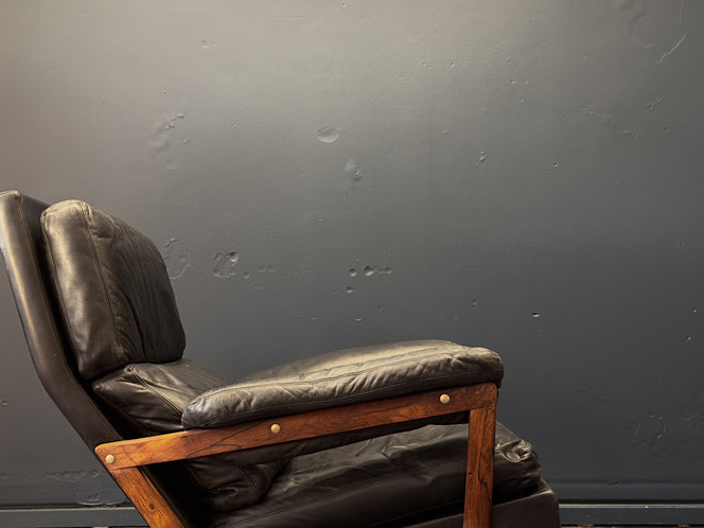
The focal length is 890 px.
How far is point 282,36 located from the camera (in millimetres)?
3196

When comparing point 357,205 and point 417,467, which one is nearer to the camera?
point 417,467

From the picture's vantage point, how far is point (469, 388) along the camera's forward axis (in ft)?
5.05

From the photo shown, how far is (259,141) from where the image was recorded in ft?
10.4

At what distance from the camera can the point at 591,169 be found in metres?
3.16

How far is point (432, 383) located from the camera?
1.50 meters

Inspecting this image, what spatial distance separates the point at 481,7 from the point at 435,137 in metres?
0.48

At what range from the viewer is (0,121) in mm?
3154

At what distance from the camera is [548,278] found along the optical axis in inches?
123

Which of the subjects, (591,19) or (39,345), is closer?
(39,345)

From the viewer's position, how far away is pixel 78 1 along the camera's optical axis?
3.19 m

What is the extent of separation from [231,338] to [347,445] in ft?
4.17

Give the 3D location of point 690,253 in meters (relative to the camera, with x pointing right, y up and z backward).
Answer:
(1.19, 0.03, -3.14)

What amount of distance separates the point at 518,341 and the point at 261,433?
1.78m

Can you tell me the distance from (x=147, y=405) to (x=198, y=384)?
179 millimetres

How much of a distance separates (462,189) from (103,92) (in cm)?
131

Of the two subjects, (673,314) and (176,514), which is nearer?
(176,514)

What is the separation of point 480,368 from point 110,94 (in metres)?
2.11

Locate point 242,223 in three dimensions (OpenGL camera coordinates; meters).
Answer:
(-0.39, 0.14, -3.15)

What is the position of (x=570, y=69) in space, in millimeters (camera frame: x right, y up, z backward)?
(770, 681, -3182)

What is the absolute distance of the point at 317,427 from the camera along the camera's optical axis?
1504 millimetres
